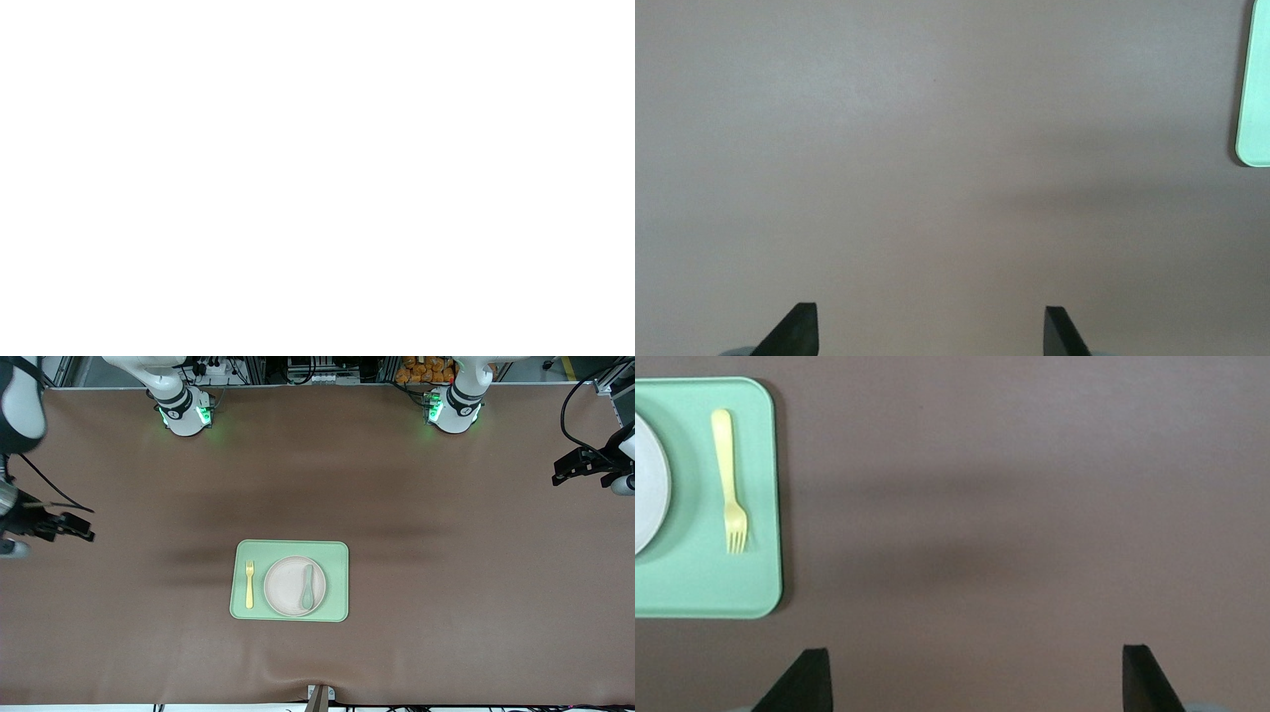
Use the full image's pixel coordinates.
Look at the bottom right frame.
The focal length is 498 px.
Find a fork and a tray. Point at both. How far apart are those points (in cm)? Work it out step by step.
Fork: pixel (730, 480), depth ≈ 54.1 cm
Tray: pixel (713, 579), depth ≈ 55.2 cm
Gap in the image plane ≈ 11.4 cm
Depth gap = 55.2 - 54.1 = 1.1 cm
Distance = sqrt(gap in the image plane^2 + depth gap^2) = sqrt(11.4^2 + 1.1^2) = 11.5 cm
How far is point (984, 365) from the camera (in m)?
0.52
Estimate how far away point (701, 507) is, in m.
0.55
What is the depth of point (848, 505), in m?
0.54
